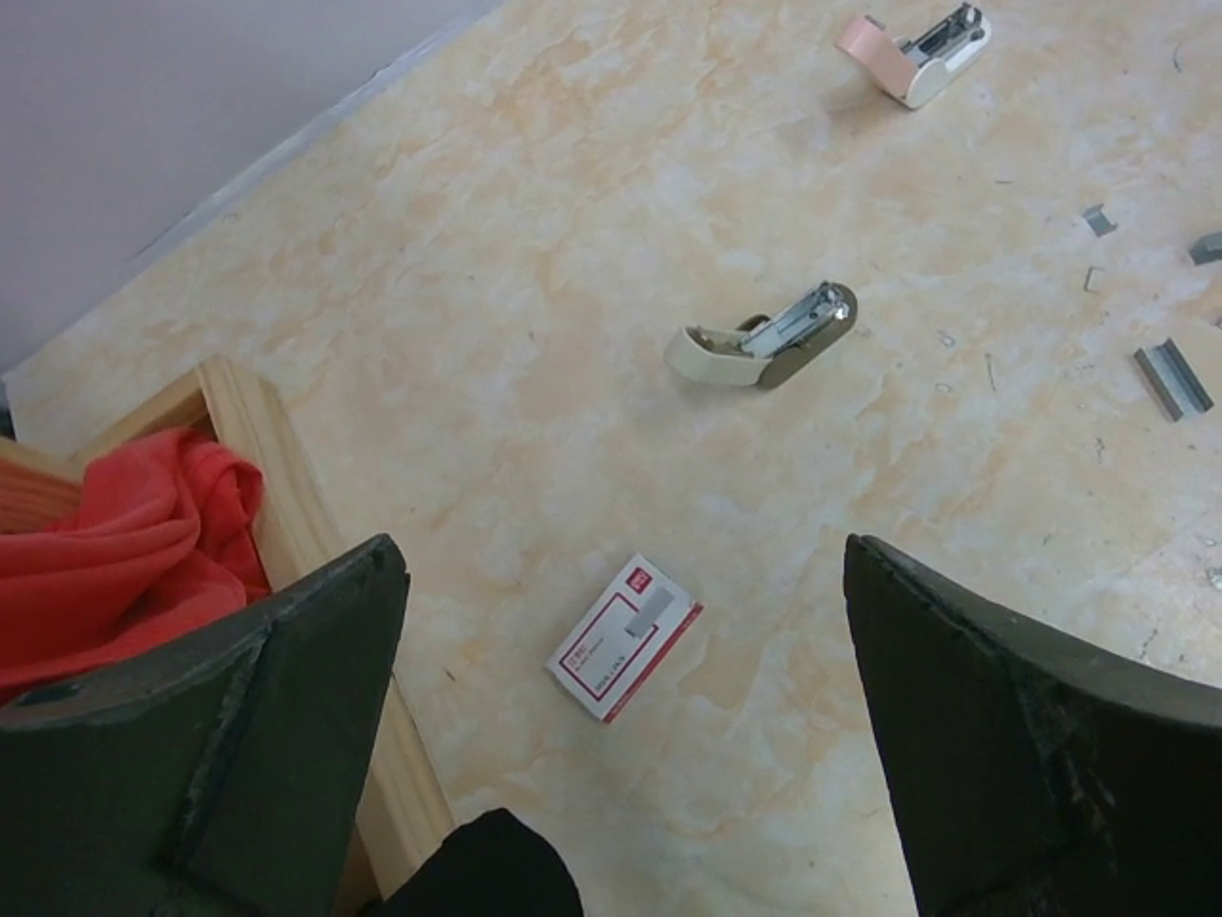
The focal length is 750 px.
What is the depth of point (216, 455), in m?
0.35
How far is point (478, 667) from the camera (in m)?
0.36
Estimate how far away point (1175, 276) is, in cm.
33.2
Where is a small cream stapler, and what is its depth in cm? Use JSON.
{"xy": [766, 348], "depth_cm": 35.5}
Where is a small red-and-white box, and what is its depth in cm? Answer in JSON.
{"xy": [642, 612], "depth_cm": 33.9}
